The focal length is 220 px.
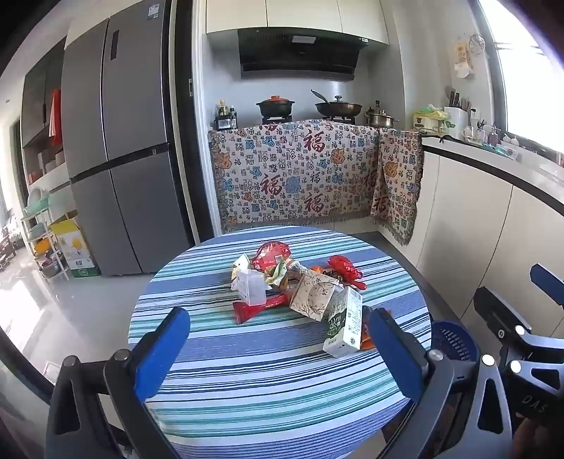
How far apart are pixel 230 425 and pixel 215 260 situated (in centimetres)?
43.2

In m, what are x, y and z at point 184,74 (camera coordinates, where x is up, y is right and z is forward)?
(0.831, -0.461, 0.748)

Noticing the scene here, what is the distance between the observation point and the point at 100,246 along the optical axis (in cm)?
116.0

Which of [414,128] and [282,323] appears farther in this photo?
[414,128]

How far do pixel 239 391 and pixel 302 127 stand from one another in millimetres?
1129

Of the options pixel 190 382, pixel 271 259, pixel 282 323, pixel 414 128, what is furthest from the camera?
pixel 414 128

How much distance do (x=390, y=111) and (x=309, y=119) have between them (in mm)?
643

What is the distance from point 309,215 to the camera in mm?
1276

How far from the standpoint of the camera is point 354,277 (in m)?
0.461

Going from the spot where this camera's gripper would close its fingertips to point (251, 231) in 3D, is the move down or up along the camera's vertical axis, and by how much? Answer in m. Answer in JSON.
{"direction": "up", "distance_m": 0.079}

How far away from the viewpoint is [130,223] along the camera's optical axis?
3.660ft

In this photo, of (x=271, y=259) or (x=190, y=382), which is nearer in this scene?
(x=190, y=382)

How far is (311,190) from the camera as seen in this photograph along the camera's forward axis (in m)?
1.199

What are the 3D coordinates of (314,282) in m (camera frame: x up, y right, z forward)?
(-0.068, 0.065, 0.382)

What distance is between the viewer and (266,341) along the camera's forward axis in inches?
13.95

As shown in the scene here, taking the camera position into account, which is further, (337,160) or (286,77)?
(286,77)

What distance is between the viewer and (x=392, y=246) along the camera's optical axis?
1300 millimetres

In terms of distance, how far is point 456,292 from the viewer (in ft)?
2.344

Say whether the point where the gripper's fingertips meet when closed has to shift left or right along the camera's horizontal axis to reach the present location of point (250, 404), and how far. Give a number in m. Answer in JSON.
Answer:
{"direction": "left", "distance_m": 0.040}

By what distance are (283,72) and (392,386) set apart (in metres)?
1.843

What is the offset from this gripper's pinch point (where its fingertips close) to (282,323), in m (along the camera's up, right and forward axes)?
(-0.114, 0.009, 0.257)

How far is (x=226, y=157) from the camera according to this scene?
105.3 centimetres

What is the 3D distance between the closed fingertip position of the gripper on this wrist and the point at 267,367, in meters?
0.238

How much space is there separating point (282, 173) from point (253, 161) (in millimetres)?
169

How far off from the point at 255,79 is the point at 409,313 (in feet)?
5.692

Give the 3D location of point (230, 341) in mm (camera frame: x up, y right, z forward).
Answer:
(-173, -85, 355)

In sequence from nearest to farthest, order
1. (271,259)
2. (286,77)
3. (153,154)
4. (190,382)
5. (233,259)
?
(190,382) → (271,259) → (233,259) → (153,154) → (286,77)
